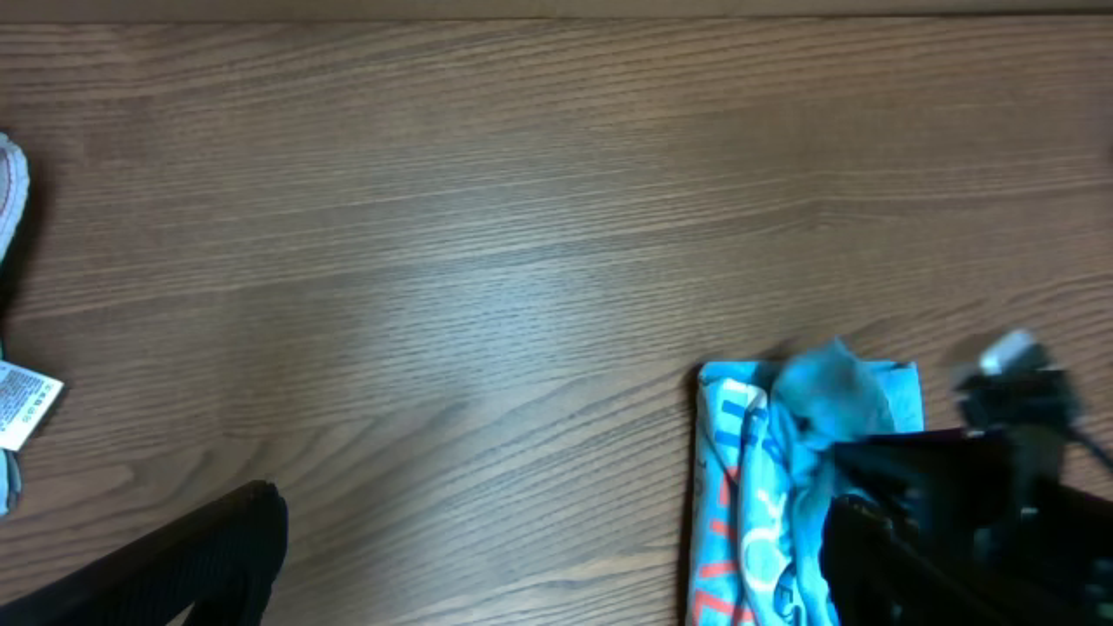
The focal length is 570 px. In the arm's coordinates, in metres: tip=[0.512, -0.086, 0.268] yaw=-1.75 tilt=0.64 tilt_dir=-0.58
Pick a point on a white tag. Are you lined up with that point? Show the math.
White tag: at (28, 390)
Going straight down, the gripper lands at: (434, 418)
Error right in the image ≈ -0.200 m
Error up in the image ≈ 0.016 m
Image right, in the arm's axes = (cos(yaw), sin(yaw)) = (cos(-1.75), sin(-1.75)) = (-0.178, -0.984)
Image up, in the arm's axes = (-sin(yaw), cos(yaw)) = (0.984, -0.178)
Move = error right × image right + error up × image up = -0.200 × (-0.178, -0.984) + 0.016 × (0.984, -0.178) = (0.051, 0.194) m
Goal = tip + move = (0.512, -0.086) + (0.051, 0.194) = (0.563, 0.108) m
Distance to move = √(0.051² + 0.194²) = 0.201 m
Lined up (within 0.02 m)? 0.201 ≥ 0.02, so no
